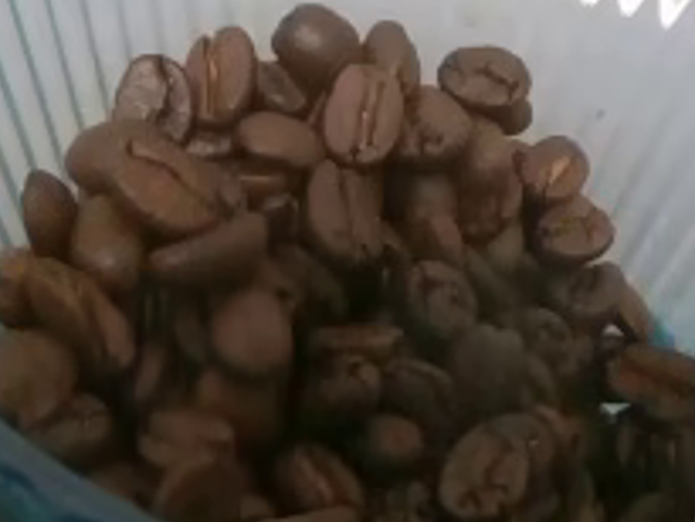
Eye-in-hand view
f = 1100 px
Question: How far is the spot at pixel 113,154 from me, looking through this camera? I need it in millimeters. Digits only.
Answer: 114

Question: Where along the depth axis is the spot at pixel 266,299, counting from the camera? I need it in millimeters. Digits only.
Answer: 110

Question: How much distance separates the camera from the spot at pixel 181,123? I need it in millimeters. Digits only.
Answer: 123

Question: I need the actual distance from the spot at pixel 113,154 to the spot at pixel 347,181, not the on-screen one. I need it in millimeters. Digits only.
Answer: 25

